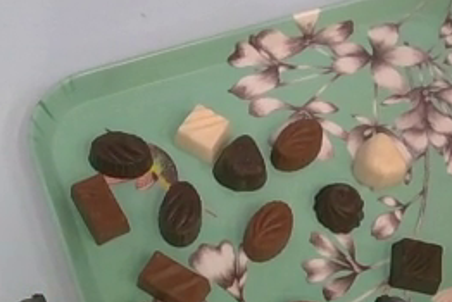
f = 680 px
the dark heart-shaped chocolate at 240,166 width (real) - 3cm
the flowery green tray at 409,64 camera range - 44cm
